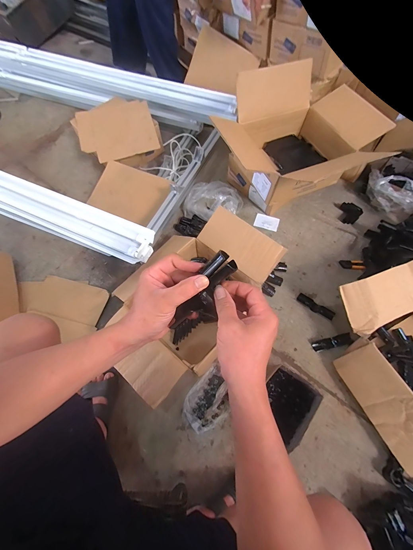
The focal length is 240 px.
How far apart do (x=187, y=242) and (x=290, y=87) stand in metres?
0.657

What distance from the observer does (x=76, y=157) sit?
1164 mm

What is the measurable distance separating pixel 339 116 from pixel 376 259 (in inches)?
21.27

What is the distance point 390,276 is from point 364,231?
0.371m

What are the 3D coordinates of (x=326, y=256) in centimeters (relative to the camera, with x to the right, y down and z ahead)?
(46.3, -7.3, 91.8)

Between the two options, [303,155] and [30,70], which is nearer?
[303,155]

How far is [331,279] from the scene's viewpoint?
0.867 m

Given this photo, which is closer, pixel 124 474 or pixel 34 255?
pixel 124 474

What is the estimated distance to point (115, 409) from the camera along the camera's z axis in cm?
68.8

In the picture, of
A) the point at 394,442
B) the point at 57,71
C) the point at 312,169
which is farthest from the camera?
the point at 57,71

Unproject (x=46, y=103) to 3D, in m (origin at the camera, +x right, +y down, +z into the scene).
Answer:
(-0.920, -0.986, 1.370)

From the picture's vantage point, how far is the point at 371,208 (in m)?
1.026

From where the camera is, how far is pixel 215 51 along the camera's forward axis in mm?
1197

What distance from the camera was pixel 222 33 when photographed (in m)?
1.170

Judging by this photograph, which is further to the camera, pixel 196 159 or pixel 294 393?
pixel 196 159

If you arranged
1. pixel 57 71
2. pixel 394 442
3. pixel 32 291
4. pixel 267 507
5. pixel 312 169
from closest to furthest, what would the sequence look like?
pixel 267 507, pixel 394 442, pixel 312 169, pixel 32 291, pixel 57 71

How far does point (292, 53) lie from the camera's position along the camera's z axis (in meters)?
1.008

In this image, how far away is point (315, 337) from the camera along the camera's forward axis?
771mm

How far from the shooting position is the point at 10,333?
1.200ft

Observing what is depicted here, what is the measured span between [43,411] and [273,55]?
148.0 cm

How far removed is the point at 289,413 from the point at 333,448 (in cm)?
14.7

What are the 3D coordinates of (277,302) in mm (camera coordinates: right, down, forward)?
(245, 94, 824)

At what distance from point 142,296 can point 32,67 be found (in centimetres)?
172.0
